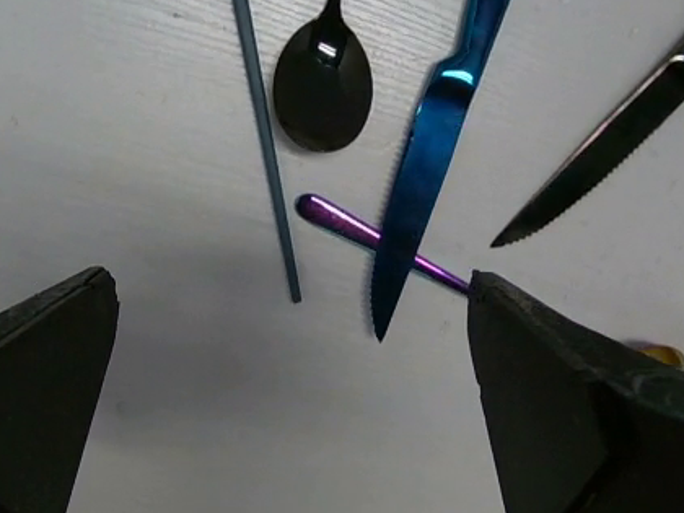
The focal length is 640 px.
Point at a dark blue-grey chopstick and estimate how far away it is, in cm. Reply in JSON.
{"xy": [253, 77], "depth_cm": 25.2}
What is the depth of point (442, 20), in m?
0.261
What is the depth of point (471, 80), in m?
0.262
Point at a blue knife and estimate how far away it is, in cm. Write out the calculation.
Pixel: (456, 75)
Edges: (434, 72), (474, 87)
Apparent size = √((474 − 434)² + (87 − 72)²) = 43 px
Actual size ≈ 1.8 cm
Distance = focal length × actual size / apparent size = 640 × 1.8 / 43 = 26.8 cm
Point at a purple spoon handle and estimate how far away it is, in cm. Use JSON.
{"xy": [315, 207], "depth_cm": 26.4}
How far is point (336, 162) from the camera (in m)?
0.264
